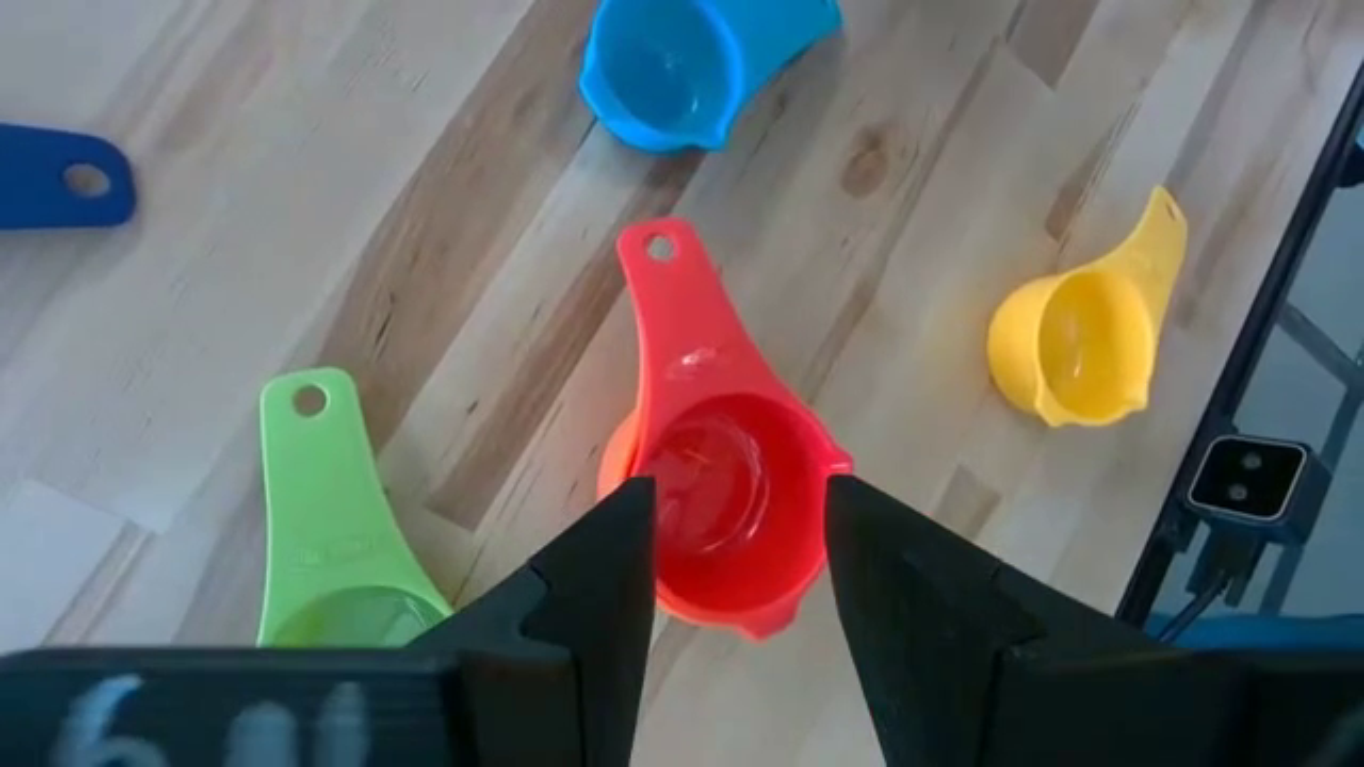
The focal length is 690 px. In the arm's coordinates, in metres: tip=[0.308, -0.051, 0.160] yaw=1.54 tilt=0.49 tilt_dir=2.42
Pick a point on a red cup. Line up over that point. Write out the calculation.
Red cup: at (715, 480)
Where the gripper would land: (572, 449)
Error right in the image ~ 0.053 m
Error up in the image ~ -0.013 m
Image right, in the arm's axes = (cos(yaw), sin(yaw)) = (cos(1.54), sin(1.54)) = (0.031, 1.000)
Image up, in the arm's axes = (-sin(yaw), cos(yaw)) = (-1.000, 0.031)
Move = error right * image right + error up * image up = 0.053 * (0.031, 1.000) + (-0.013) * (-1.000, 0.031) = (0.015, 0.053) m
Goal = tip + move = (0.308, -0.051) + (0.015, 0.053) = (0.323, 0.002) m
Distance to move = sqrt(0.015**2 + 0.053**2) = 0.055 m
Lined up to begin with (within 0.02 m)? 0.055 >= 0.02, so no
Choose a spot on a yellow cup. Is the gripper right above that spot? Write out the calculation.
Yellow cup: at (1083, 339)
Where the gripper would land: (572, 449)
Error right in the image ~ 0.251 m
Error up in the image ~ 0.048 m
Image right, in the arm's axes = (cos(yaw), sin(yaw)) = (cos(1.54), sin(1.54)) = (0.031, 1.000)
Image up, in the arm's axes = (-sin(yaw), cos(yaw)) = (-1.000, 0.031)
Move = error right * image right + error up * image up = 0.251 * (0.031, 1.000) + 0.048 * (-1.000, 0.031) = (-0.040, 0.252) m
Goal = tip + move = (0.308, -0.051) + (-0.040, 0.252) = (0.268, 0.201) m
Distance to move = sqrt((-0.040)**2 + 0.252**2) = 0.255 m
Lined up (within 0.02 m)? 0.255 >= 0.02, so no
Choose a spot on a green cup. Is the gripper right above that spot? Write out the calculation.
Green cup: at (331, 512)
Where the gripper would land: (572, 449)
Error right in the image ~ -0.082 m
Error up in the image ~ -0.017 m
Image right, in the arm's axes = (cos(yaw), sin(yaw)) = (cos(1.54), sin(1.54)) = (0.031, 1.000)
Image up, in the arm's axes = (-sin(yaw), cos(yaw)) = (-1.000, 0.031)
Move = error right * image right + error up * image up = -0.082 * (0.031, 1.000) + (-0.017) * (-1.000, 0.031) = (0.014, -0.083) m
Goal = tip + move = (0.308, -0.051) + (0.014, -0.083) = (0.322, -0.134) m
Distance to move = sqrt(0.014**2 + (-0.083)**2) = 0.084 m
Lined up (within 0.02 m)? 0.084 >= 0.02, so no
